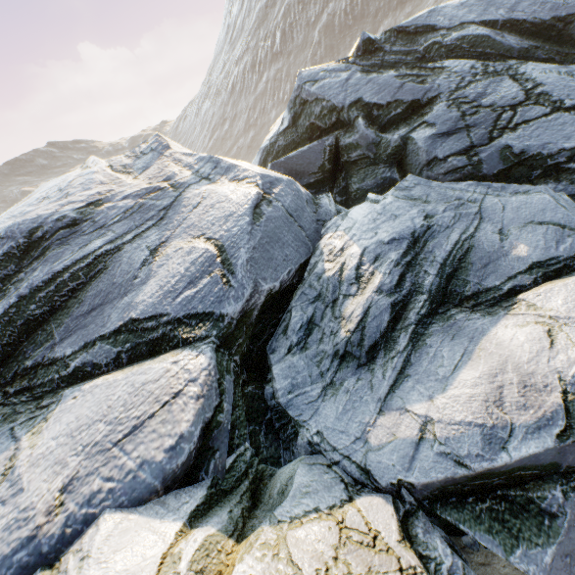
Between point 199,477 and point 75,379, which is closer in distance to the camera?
point 199,477

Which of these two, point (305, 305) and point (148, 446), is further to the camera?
point (305, 305)

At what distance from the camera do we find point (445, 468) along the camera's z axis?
12.5 ft

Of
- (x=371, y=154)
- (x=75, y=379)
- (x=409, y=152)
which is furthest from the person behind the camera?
(x=371, y=154)

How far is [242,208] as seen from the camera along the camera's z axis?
7.46m

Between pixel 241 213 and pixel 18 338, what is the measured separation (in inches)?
231

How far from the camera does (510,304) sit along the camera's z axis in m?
4.99

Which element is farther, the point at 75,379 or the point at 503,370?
the point at 75,379

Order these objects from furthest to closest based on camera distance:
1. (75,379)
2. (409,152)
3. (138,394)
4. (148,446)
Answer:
(409,152) → (75,379) → (138,394) → (148,446)

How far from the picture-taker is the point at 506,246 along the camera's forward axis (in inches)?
221

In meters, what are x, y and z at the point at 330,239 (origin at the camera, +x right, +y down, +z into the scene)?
(1.07, -1.19, 7.77)

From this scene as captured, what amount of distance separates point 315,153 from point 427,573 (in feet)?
38.3

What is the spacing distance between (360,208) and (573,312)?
15.6 ft

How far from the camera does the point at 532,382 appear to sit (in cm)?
386

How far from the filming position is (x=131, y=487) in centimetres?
364

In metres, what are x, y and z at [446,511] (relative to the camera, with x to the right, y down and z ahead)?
(1.99, 2.82, 3.92)

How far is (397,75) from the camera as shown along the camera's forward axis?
10675mm

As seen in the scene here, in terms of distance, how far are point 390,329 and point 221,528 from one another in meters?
3.75

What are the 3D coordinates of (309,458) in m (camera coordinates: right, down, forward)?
(0.33, 2.67, 4.87)

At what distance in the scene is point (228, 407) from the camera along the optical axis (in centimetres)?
481

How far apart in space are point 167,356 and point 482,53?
13310 millimetres

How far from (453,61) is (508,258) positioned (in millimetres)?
8588

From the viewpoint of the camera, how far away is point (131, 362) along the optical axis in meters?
6.03
